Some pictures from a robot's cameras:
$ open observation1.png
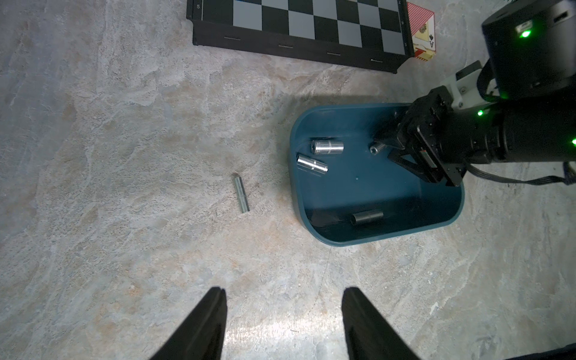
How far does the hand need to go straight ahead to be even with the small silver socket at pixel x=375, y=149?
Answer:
0.250m
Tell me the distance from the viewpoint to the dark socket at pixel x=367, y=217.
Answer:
0.296m
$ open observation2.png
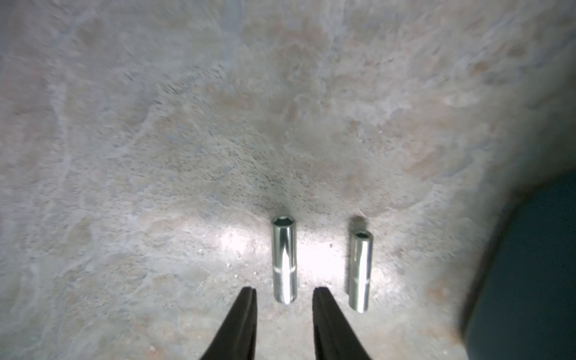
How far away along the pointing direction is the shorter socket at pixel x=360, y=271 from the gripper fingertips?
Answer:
0.019m
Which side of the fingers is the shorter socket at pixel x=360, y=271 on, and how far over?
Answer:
0.043m to the right
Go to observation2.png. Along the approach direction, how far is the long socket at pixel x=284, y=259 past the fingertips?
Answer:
0.027m
